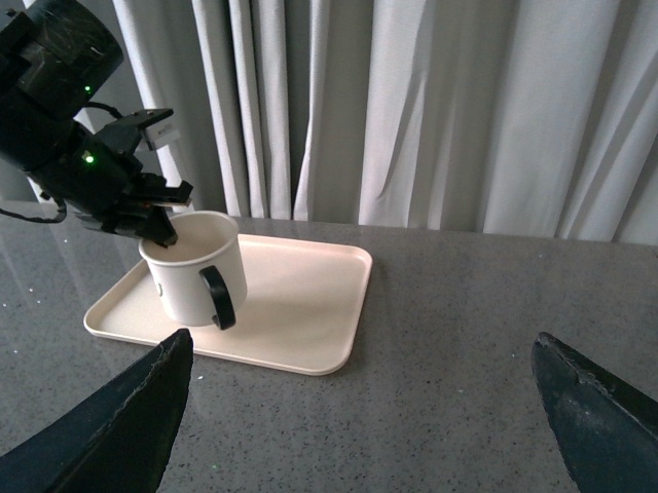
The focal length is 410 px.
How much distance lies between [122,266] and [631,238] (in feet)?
2.352

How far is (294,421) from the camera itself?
0.352 m

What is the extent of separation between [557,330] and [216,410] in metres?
0.361

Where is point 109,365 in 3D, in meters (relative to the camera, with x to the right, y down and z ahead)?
(-0.222, 0.115, 0.410)

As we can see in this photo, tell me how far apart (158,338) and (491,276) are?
407mm

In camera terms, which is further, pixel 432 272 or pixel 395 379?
pixel 432 272

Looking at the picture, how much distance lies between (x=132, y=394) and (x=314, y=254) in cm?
50.3

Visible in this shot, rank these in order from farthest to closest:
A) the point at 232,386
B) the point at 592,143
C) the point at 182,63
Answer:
1. the point at 182,63
2. the point at 592,143
3. the point at 232,386

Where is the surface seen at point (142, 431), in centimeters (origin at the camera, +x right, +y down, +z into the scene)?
(-3.5, 3.4, 7.7)

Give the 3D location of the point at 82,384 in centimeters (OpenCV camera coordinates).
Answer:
(-23.7, 12.8, 39.0)

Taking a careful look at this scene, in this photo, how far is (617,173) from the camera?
0.512 m

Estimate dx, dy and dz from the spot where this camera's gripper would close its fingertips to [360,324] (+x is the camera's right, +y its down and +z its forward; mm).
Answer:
(26, 58, 354)

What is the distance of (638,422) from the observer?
0.069 m

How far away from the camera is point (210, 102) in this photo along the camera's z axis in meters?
0.571

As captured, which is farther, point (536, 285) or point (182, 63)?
point (182, 63)

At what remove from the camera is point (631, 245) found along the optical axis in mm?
579

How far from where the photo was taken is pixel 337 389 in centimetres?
38.1

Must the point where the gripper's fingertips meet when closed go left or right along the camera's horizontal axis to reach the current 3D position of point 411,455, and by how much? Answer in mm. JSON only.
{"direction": "right", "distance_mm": 58}

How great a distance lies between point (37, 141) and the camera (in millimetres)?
278

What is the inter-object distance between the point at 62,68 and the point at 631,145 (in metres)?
0.581

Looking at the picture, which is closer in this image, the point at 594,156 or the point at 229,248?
the point at 229,248

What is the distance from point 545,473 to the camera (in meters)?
0.310

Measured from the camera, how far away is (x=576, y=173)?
1.733 ft

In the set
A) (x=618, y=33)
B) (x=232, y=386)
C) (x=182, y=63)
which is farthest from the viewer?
(x=182, y=63)

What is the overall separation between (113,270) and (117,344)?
0.156 m

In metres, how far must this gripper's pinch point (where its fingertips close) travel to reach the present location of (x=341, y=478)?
0.258

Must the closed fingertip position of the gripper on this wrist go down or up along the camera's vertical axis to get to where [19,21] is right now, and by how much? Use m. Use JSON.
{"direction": "up", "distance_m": 0.167}
